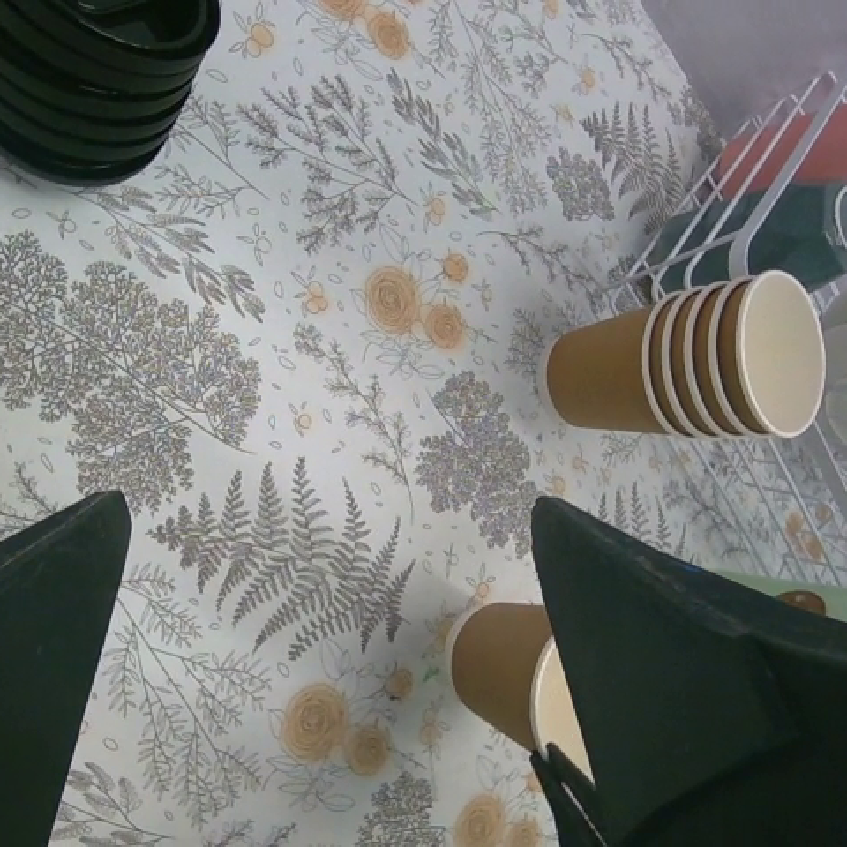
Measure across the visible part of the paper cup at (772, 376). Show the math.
Physical size ≈ 8.3 cm
Edge pixels: (772, 272), (772, 433)
Size in pixels = 433 - 272 = 161 px
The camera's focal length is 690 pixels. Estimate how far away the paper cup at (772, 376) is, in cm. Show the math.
Distance = focal length * physical size / size in pixels = 690 * 8.3 / 161 = 35.6 cm
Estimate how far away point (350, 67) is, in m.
0.395
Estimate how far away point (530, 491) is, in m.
0.458
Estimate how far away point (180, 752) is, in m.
0.327
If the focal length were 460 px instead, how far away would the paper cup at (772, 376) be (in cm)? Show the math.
Distance = focal length * physical size / size in pixels = 460 * 8.3 / 161 = 23.7 cm
